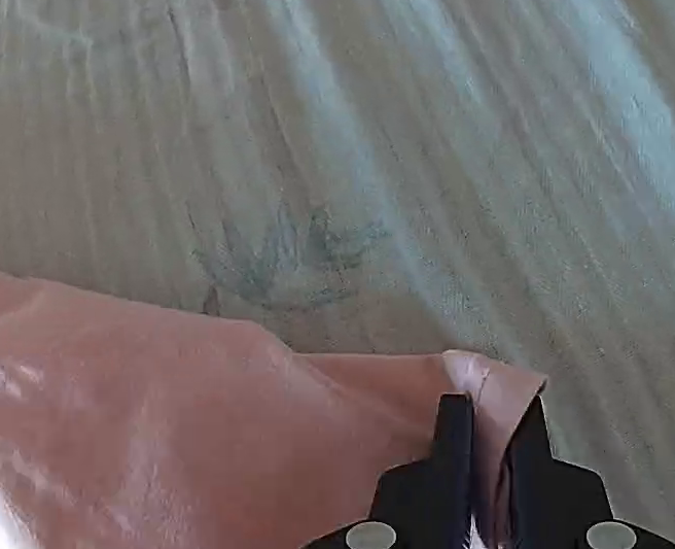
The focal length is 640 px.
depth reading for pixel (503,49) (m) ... 0.158
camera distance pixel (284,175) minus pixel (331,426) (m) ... 0.032
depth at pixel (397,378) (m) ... 0.130
